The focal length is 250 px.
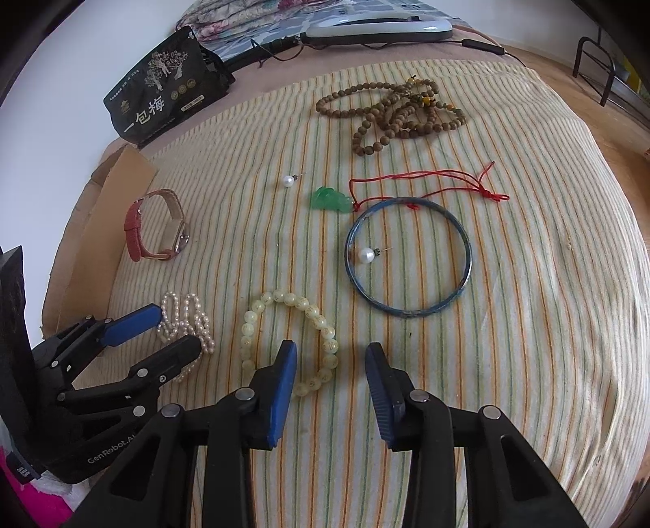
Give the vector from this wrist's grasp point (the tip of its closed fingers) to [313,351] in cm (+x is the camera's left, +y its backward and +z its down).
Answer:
(0.8, 0.0, 0.0)

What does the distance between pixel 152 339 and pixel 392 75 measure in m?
0.335

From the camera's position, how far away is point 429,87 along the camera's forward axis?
165 millimetres

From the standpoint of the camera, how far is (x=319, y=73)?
0.229m

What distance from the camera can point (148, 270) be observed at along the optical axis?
191 mm

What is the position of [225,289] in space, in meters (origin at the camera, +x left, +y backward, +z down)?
(0.067, -0.157, 0.005)

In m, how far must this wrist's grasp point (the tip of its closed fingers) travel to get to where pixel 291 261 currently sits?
0.057

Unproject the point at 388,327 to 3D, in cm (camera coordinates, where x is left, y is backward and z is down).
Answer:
(-3.1, -12.2, 2.2)

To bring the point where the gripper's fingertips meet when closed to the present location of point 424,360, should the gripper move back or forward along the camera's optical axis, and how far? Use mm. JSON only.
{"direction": "back", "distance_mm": 18}

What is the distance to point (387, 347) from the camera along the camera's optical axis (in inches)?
4.66

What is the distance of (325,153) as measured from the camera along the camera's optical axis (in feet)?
0.554

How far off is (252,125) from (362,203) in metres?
0.164

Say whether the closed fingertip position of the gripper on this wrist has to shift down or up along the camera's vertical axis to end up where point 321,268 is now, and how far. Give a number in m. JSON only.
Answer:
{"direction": "up", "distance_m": 0.044}

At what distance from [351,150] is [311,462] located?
0.201 metres

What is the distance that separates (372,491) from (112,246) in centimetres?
32.2

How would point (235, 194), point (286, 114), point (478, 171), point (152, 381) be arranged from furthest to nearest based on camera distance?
point (286, 114), point (235, 194), point (478, 171), point (152, 381)

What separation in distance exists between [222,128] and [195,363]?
0.251 meters

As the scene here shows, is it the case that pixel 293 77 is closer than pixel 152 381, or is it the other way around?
pixel 152 381

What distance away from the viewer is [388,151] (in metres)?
0.153

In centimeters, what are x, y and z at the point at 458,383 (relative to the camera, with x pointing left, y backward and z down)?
(-6.4, -10.3, 4.9)

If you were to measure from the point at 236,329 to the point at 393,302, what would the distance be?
0.309 feet

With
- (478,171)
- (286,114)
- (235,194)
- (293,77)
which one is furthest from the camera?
(293,77)

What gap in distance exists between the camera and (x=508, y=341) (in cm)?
10.0

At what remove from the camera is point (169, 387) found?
0.485 feet

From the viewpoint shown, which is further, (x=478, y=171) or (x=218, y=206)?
(x=218, y=206)

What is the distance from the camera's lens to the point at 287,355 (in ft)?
0.337

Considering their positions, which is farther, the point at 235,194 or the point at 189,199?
the point at 189,199
